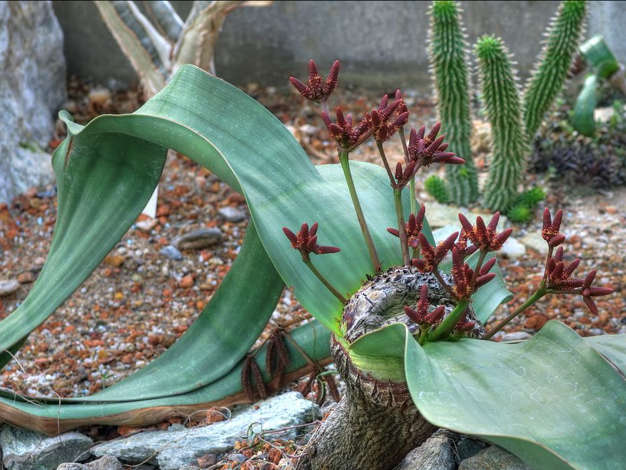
What would a ruler say the green succulent stem located at (x=501, y=123) is, lengthwise (meters)?
0.3 m.
